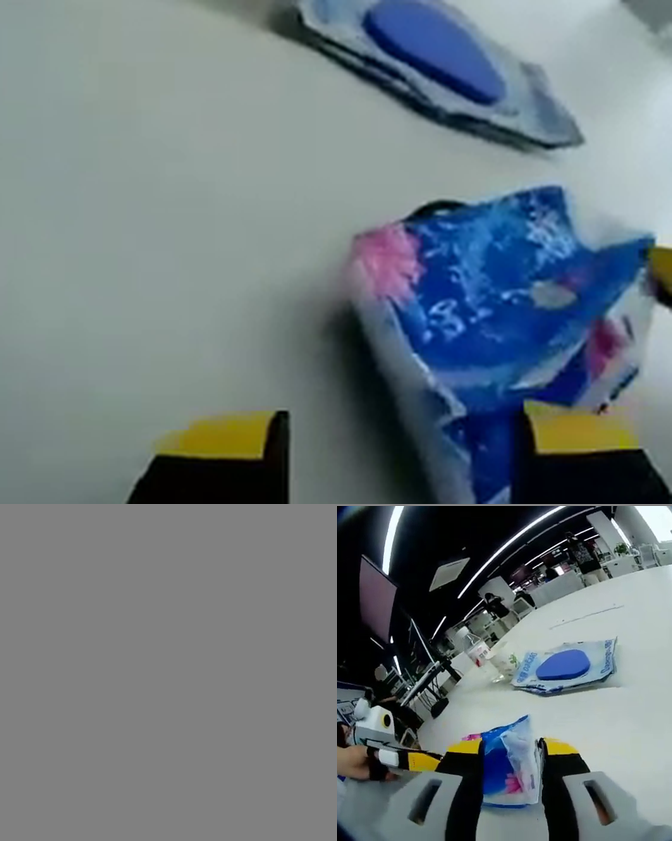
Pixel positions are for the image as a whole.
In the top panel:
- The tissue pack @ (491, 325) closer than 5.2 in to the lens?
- no
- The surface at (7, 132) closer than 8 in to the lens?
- yes
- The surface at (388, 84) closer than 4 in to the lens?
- no
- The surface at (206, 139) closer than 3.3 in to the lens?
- no
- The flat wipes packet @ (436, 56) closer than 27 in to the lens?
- yes
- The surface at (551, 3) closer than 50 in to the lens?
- yes
